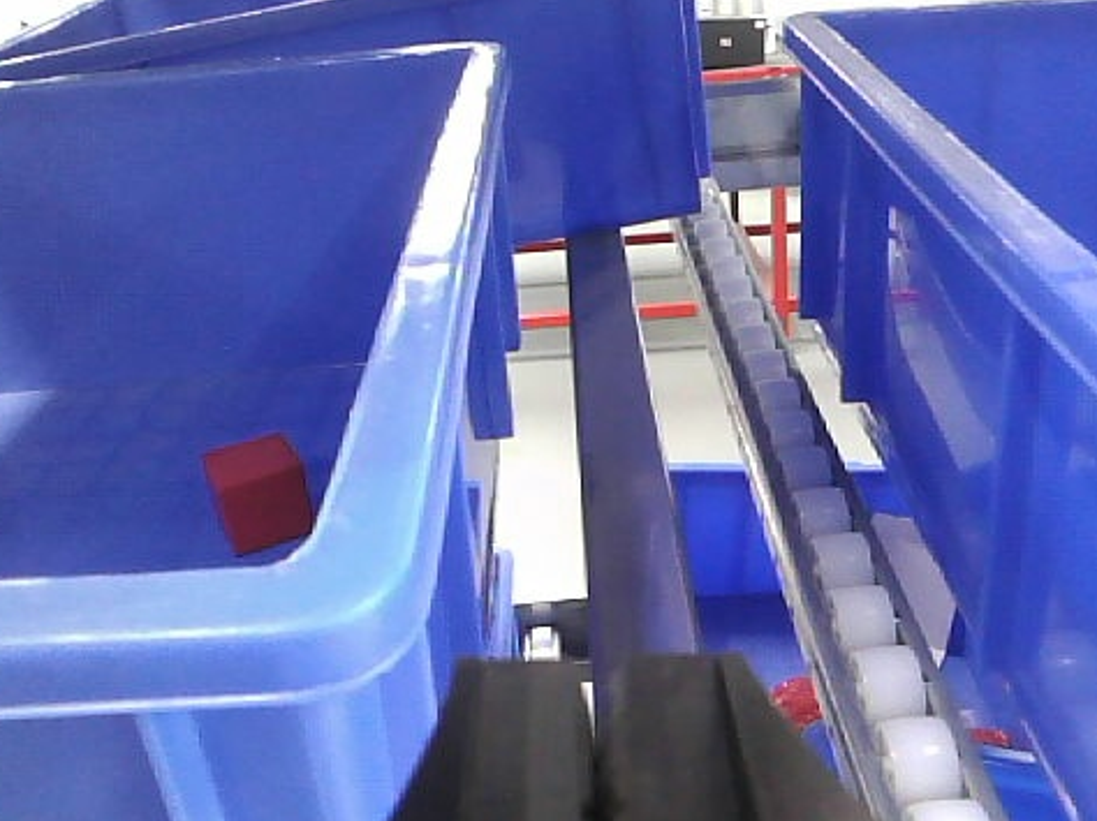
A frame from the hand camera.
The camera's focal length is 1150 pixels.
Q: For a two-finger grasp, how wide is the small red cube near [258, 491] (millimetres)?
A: 38 mm
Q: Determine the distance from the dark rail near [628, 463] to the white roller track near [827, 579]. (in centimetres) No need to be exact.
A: 10 cm
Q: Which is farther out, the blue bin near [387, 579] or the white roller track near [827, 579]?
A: the white roller track
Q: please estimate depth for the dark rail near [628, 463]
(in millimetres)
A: 496 mm
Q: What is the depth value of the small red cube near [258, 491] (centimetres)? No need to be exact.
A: 49 cm
